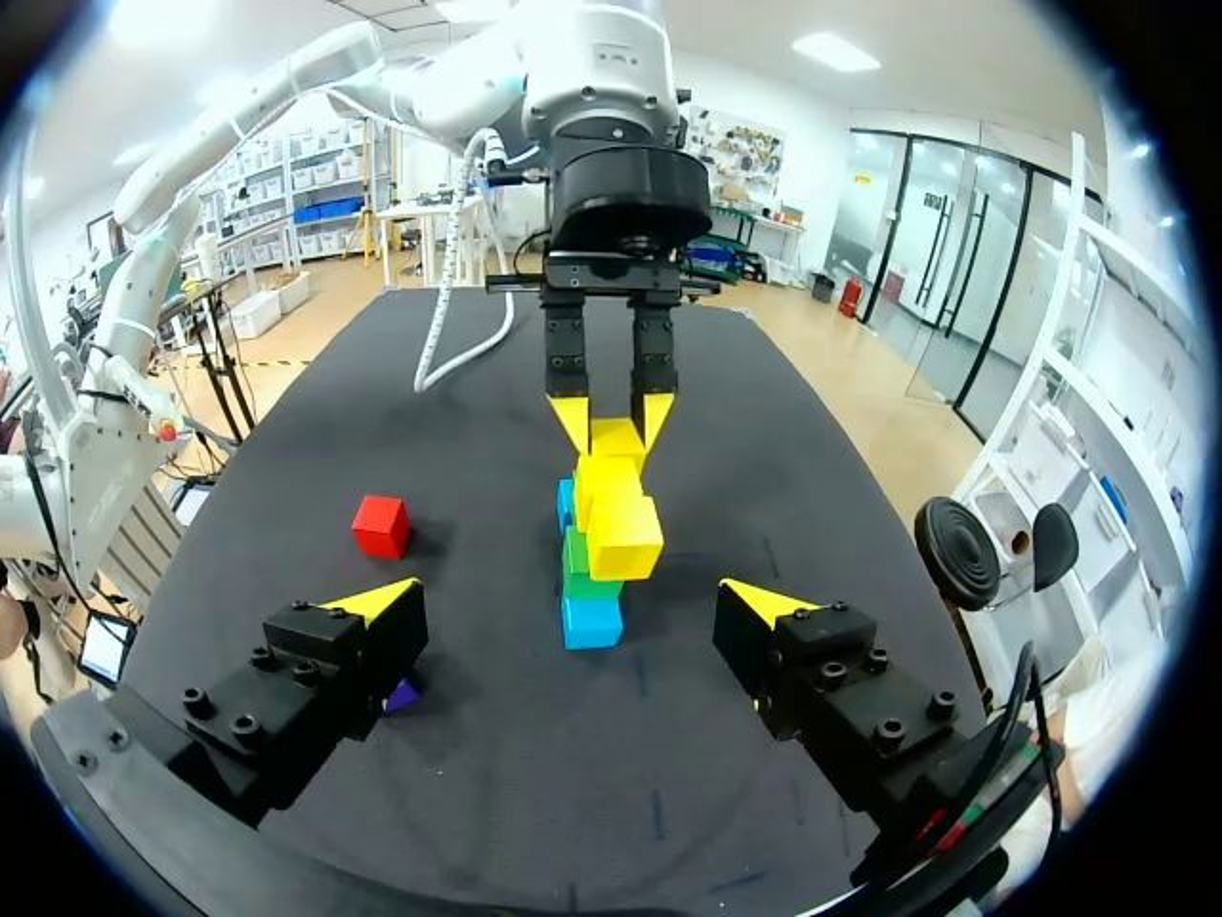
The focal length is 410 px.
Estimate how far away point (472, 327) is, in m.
0.524
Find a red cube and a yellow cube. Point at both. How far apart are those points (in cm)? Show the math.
Red cube: pixel (379, 526), depth ≈ 23.3 cm
Yellow cube: pixel (625, 530), depth ≈ 18.0 cm
Gap across the image ≈ 15.1 cm
Depth gap = 23.3 − 18.0 = 5.3 cm
Total distance = √(gap across the image² + depth gap²) = √(15.1² + 5.3²) = 16.0 cm
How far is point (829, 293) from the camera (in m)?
3.799
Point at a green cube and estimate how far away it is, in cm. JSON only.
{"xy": [579, 587], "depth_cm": 20.4}
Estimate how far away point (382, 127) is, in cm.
283.1
